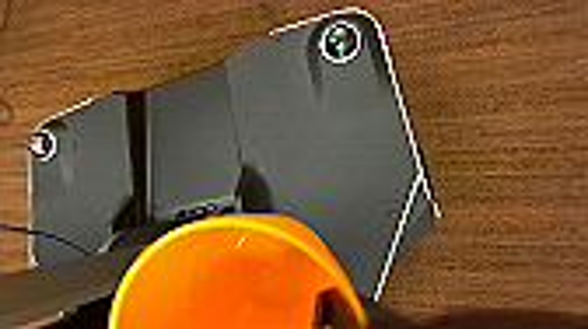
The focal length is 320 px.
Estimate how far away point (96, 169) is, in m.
0.530
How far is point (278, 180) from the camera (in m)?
0.433
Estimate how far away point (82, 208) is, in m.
0.528
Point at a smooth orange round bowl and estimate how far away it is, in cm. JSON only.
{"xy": [236, 271], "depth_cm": 15.6}
